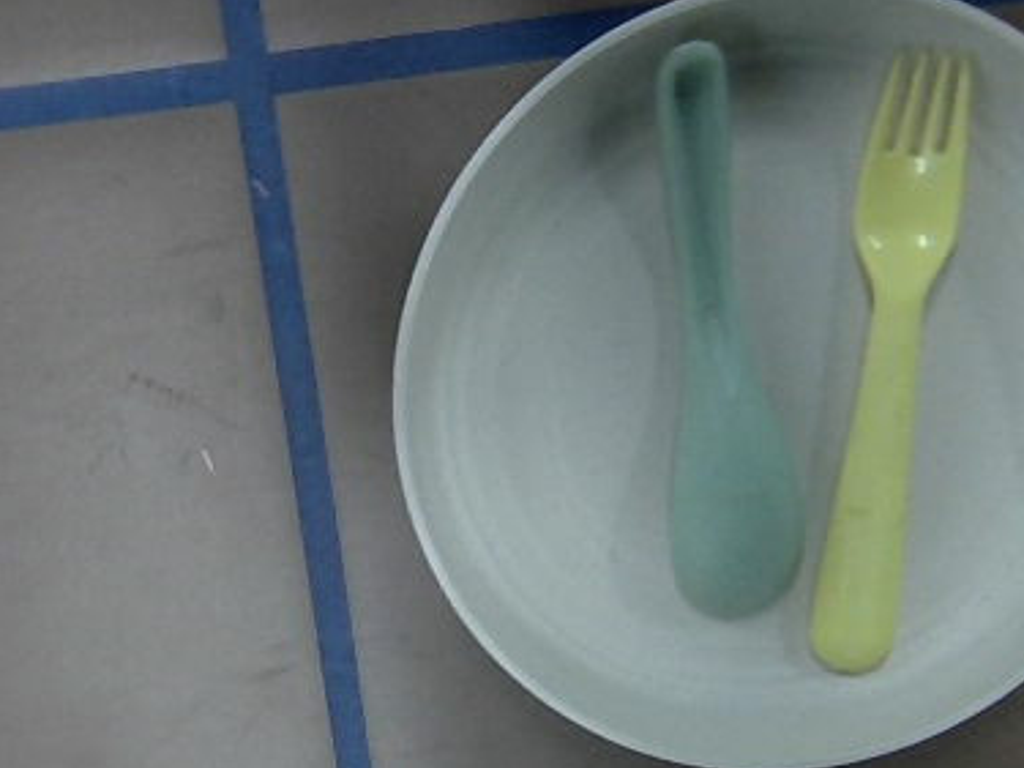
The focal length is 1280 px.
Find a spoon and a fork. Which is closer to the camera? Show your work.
Spoon: at (735, 523), depth ≈ 34.6 cm
Fork: at (918, 140), depth ≈ 31.3 cm
Depths: 31.3 < 34.6
Closer: fork
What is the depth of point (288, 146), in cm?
32.3
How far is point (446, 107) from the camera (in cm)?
32.1
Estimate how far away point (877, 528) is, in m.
0.34
